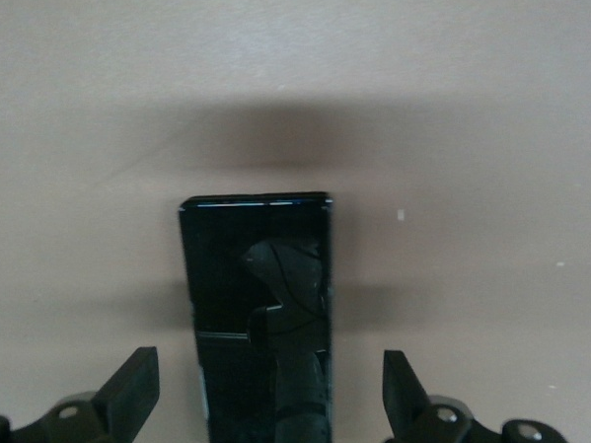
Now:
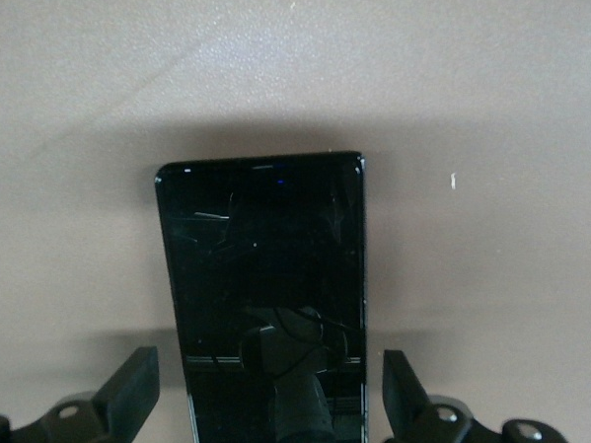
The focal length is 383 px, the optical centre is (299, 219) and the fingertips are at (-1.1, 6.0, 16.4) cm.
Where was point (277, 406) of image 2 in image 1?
[278, 379]
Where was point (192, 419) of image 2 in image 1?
[202, 385]
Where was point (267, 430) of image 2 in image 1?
[269, 399]
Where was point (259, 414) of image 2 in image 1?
[263, 384]
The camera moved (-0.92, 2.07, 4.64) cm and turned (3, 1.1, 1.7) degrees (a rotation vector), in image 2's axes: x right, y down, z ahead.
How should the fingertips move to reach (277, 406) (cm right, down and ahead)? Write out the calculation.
Same point in image 1: (278, 379)
Lens distortion: small
With the camera's turn undone = (278, 379) rotated by (-3, -1.1, -1.7) degrees = (275, 404)
Shift in x = 275 - 277 = -2 px, too small to triangulate
Depth by eye ≈ 14.4 cm
Right of the camera = (x - centre x) · depth / focal length = (277 - 299) · 14.4 / 383 = -0.8 cm
Down from the camera = (y - centre y) · depth / focal length = (406 - 219) · 14.4 / 383 = 7.0 cm
Offset = (right, down, depth) - fingertips = (-0.8, 7.0, 14.4) - (-1.1, 6.0, 16.4) = (0.3, 1.0, -2.0) cm
Between the fingers? yes
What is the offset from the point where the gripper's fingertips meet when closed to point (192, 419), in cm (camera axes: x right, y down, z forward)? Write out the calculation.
Same point in image 1: (202, 385)
Lens distortion: small
With the camera's turn undone = (202, 385) rotated by (-3, -1.1, -1.7) degrees = (197, 413)
Shift in y = 413 - 419 = -6 px, too small to triangulate
Depth by eye ≈ 14.8 cm
Right of the camera = (x - centre x) · depth / focal length = (192 - 299) · 14.8 / 383 = -4.1 cm
Down from the camera = (y - centre y) · depth / focal length = (419 - 219) · 14.8 / 383 = 7.7 cm
Offset = (right, down, depth) - fingertips = (-4.1, 7.7, 14.8) - (-1.1, 6.0, 16.4) = (-3.0, 1.7, -1.6) cm
Between the fingers? maybe
